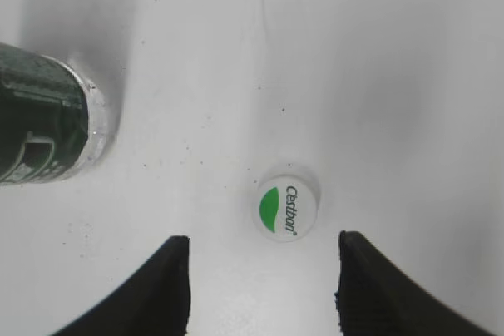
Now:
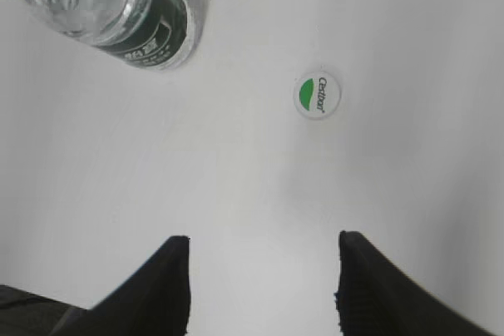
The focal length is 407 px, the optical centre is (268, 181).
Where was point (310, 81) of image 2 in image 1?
[274, 191]
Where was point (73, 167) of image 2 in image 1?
out of view
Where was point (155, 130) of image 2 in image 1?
[62, 254]
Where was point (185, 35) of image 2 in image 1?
[88, 134]
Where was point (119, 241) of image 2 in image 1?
out of view
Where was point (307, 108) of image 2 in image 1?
[272, 229]
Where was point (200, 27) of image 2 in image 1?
[117, 112]
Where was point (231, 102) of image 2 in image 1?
[167, 214]
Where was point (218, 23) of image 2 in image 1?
[142, 106]
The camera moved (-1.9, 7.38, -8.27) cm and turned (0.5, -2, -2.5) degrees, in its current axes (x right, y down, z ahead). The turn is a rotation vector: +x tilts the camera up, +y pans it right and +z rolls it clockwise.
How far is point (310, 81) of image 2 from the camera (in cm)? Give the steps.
In image 1: (274, 191)
Lens distortion: small
Without the rotation = (274, 191) rotated by (-0.5, 2, 2.5) degrees = (288, 195)
Parallax in y = 195 - 81 = 114 px
Pixels from centre = 195 - 181 = 14 px
Depth = (focal length × move down - pixels from centre × move ahead) / parallax = (407 × 7.38 - 14 × (-8.27)) / 114 = (3003.66 - (-115.78)) / 114 = 3119.44 / 114 = 27.4 cm
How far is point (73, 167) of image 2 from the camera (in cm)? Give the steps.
In image 1: out of view, so can't triangulate
Estimated depth ≈ 31.8 cm
